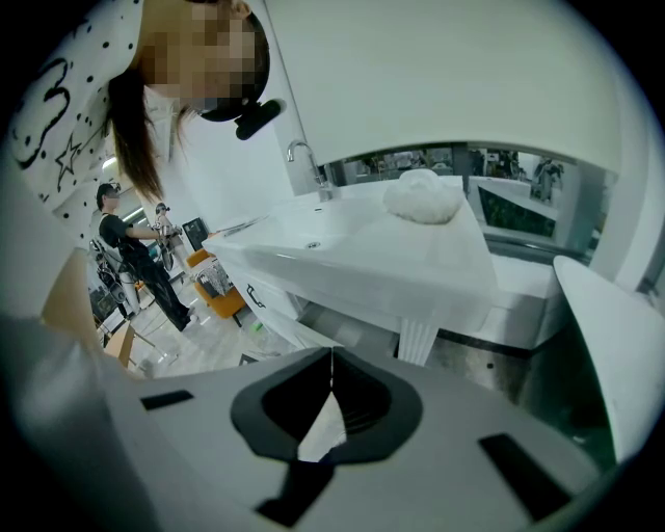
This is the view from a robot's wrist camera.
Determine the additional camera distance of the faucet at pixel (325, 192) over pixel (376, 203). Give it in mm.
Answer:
124
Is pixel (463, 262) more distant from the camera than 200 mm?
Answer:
No
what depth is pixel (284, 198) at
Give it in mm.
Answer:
871
